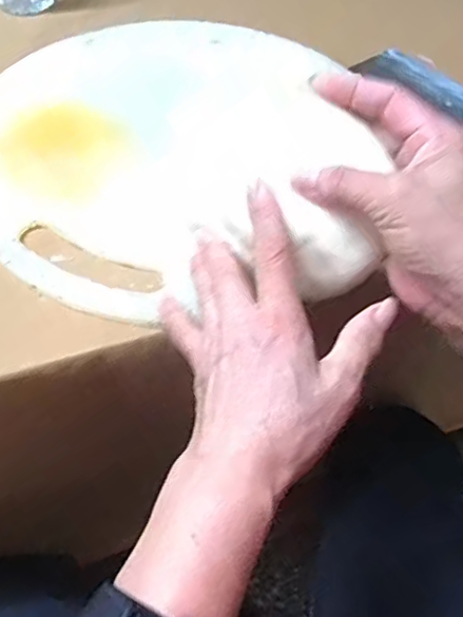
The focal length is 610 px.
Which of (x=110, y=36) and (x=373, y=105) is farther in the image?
(x=110, y=36)

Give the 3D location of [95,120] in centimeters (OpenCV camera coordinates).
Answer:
(-11.2, -15.5, 48.9)

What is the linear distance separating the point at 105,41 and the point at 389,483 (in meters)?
0.519

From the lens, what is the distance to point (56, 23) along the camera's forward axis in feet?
1.991

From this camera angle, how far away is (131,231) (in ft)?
1.375

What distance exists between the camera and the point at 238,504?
0.857 feet

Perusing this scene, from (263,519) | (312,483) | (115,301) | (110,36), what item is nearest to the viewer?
(263,519)

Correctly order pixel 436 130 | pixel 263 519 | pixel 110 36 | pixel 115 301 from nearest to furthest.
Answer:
pixel 263 519 < pixel 436 130 < pixel 115 301 < pixel 110 36

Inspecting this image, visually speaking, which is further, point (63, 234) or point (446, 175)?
point (63, 234)

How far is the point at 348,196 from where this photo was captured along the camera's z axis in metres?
0.290

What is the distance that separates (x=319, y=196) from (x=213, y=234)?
0.249 ft

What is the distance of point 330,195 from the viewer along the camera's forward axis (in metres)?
0.299

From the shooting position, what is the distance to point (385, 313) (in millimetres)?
314

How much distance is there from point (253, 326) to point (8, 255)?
7.54 inches

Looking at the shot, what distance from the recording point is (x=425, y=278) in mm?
287

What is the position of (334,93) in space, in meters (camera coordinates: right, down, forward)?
(0.053, -0.111, 0.312)

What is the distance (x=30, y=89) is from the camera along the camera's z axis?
1.668 feet

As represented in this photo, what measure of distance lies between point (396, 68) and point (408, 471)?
1.313ft

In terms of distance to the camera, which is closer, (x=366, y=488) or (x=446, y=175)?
(x=446, y=175)

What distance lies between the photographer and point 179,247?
0.410m

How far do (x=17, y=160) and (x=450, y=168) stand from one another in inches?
12.44

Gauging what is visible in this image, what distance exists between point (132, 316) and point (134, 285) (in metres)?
0.028

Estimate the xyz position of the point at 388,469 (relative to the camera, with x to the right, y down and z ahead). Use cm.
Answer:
(16.1, 16.6, 64.5)
